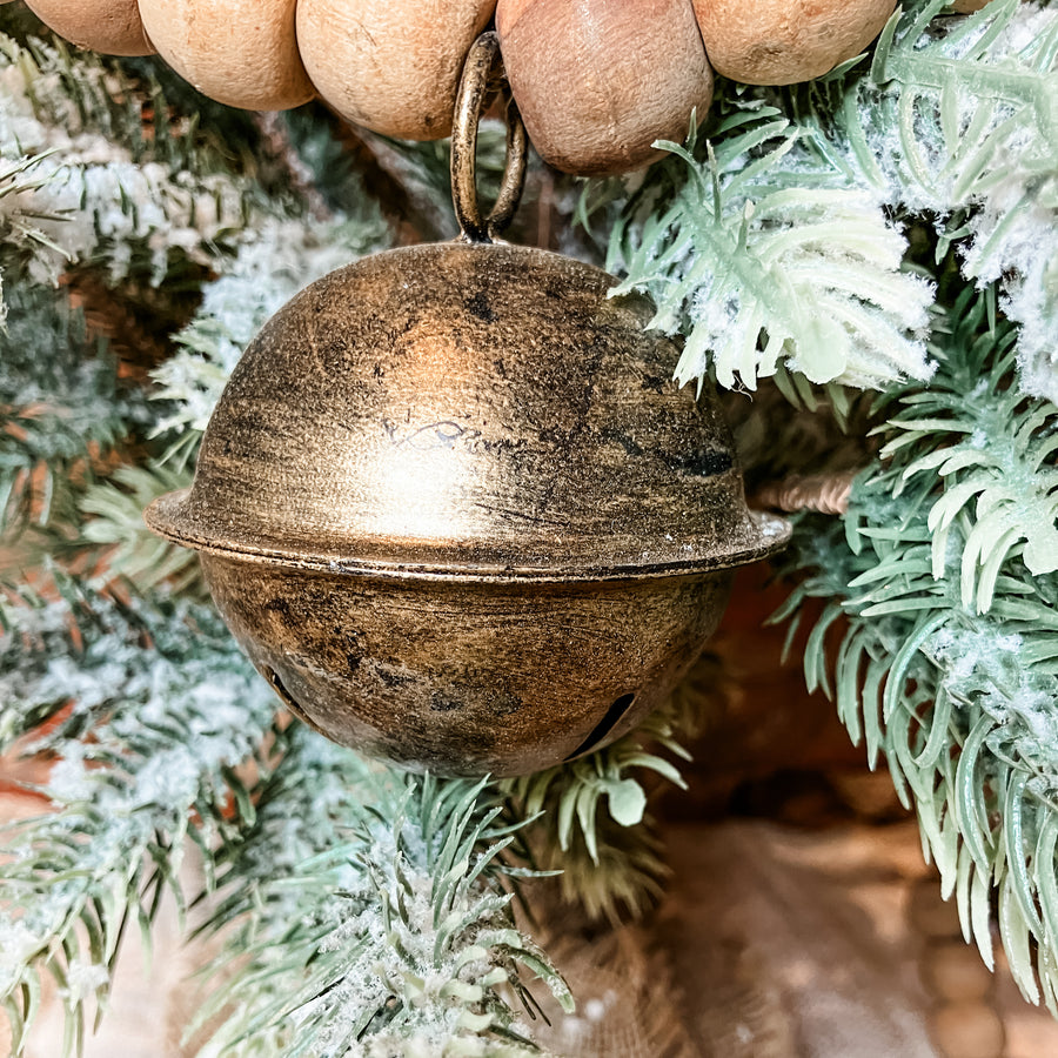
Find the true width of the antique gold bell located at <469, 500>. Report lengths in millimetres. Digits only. 76
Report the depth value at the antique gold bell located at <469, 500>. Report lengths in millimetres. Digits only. 132
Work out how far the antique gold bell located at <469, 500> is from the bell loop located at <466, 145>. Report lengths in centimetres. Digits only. 4.3
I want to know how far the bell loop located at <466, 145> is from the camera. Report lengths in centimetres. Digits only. 14.8
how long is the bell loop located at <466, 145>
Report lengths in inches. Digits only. 0.9
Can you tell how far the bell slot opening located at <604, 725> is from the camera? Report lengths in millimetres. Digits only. 151
